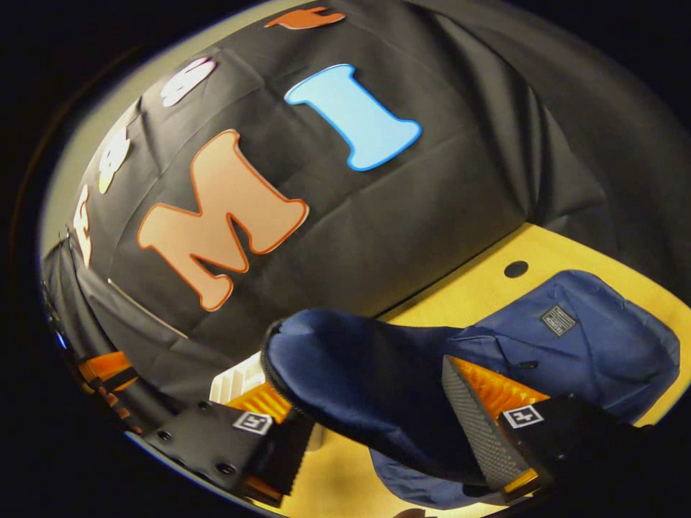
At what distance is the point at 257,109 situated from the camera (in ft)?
1.24

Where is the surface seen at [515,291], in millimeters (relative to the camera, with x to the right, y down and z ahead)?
(330, 71, 355)

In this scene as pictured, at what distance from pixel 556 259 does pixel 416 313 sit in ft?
1.16

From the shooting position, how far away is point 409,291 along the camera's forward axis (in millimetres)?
544

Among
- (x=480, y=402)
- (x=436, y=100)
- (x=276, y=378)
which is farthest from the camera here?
(x=436, y=100)

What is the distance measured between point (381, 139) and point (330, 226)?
0.745 feet

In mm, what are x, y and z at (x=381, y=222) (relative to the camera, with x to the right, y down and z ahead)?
(73, -85, 461)

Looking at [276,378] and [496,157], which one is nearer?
[276,378]

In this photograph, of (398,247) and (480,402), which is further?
(398,247)

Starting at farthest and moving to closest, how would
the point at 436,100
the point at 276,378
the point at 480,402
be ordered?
the point at 436,100, the point at 276,378, the point at 480,402

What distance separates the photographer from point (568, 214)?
1.247 feet

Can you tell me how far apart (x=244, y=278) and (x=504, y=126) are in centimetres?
72.2

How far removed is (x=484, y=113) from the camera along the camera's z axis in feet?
1.14

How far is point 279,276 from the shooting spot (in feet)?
1.62

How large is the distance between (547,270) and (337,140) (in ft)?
1.71

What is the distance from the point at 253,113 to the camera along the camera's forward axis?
37.8cm

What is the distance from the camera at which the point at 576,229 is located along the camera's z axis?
1.131 feet

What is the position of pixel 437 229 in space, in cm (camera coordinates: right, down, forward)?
(19.9, -7.6, 46.9)

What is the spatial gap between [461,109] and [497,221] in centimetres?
32.2

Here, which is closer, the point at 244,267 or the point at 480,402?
the point at 480,402

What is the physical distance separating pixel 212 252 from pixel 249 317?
0.20 metres

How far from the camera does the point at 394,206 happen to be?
44.8 centimetres

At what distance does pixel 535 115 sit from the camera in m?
0.30
